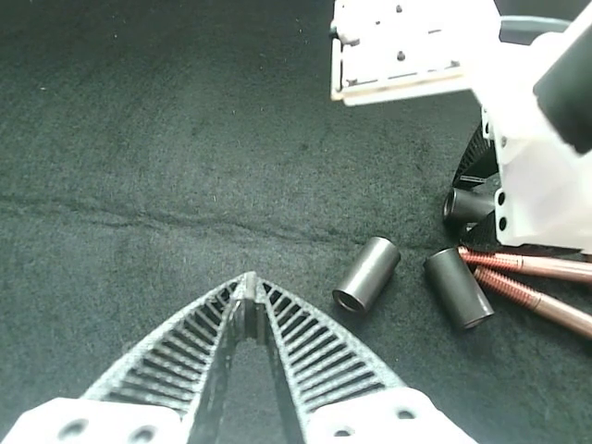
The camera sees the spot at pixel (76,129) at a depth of 23.4 cm.
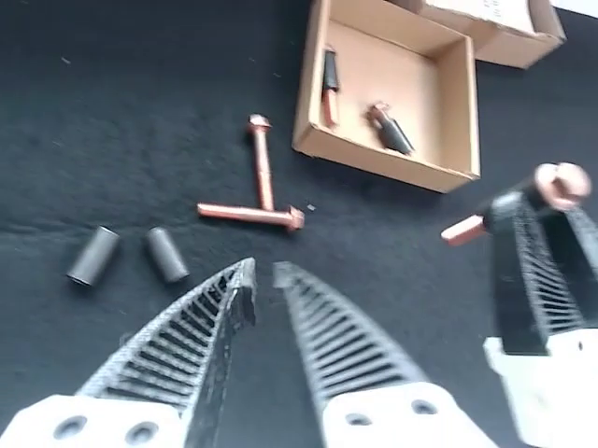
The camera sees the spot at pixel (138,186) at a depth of 28.8 cm.
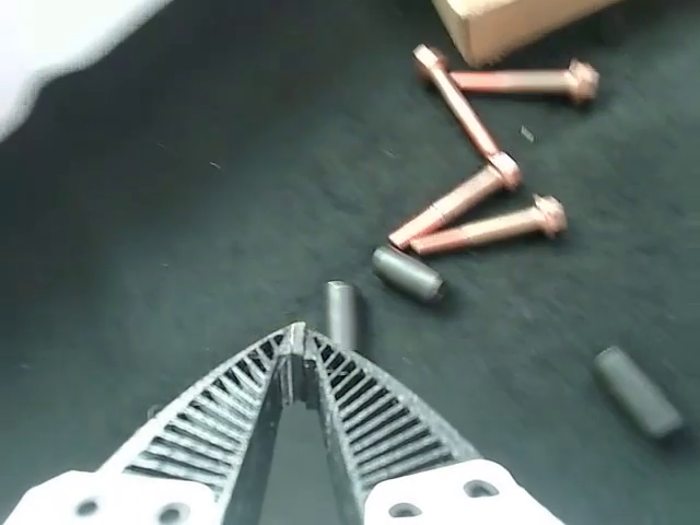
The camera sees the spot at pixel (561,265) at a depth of 23.1 cm.
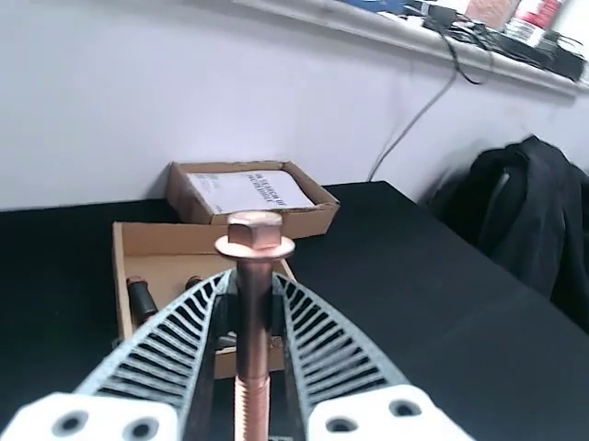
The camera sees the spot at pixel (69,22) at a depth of 35.2 cm.
